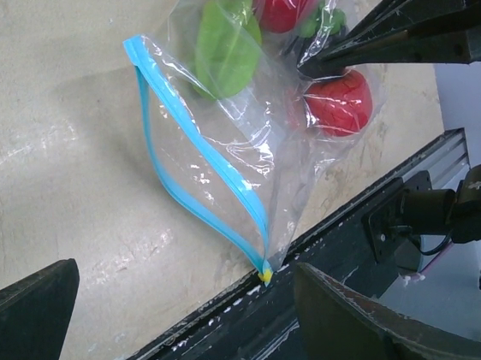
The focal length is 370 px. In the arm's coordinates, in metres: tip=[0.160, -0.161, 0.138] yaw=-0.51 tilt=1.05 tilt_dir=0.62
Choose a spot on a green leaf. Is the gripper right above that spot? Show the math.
Green leaf: at (228, 51)
Spot straight below the gripper: (76, 251)
Gap right in the image ≈ 0.097 m
Gap up in the image ≈ 0.150 m
Image right, in the arm's axes = (cos(yaw), sin(yaw)) = (cos(-0.51), sin(-0.51)) = (0.873, -0.488)
Image up, in the arm's axes = (-sin(yaw), cos(yaw)) = (0.488, 0.873)
Move = gap right * image right + gap up * image up = 0.097 * (0.873, -0.488) + 0.150 * (0.488, 0.873) = (0.158, 0.084) m
New position = tip + move = (0.160, -0.161) + (0.158, 0.084) = (0.318, -0.077) m
Length of the move = sqrt(0.158^2 + 0.084^2) = 0.179 m
Lined up (within 0.02 m)? 0.179 >= 0.02, so no
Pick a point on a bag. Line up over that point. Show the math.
Bag: at (252, 126)
Spot straight below the gripper: (76, 251)
Gap right in the image ≈ 0.164 m
Gap up in the image ≈ 0.115 m
Image right, in the arm's axes = (cos(yaw), sin(yaw)) = (cos(-0.51), sin(-0.51)) = (0.873, -0.488)
Image up, in the arm's axes = (-sin(yaw), cos(yaw)) = (0.488, 0.873)
Move = gap right * image right + gap up * image up = 0.164 * (0.873, -0.488) + 0.115 * (0.488, 0.873) = (0.199, 0.020) m
New position = tip + move = (0.160, -0.161) + (0.199, 0.020) = (0.359, -0.141) m
Length of the move = sqrt(0.199^2 + 0.020^2) = 0.200 m
Lined up before moving (within 0.02 m)? 0.200 >= 0.02, so no
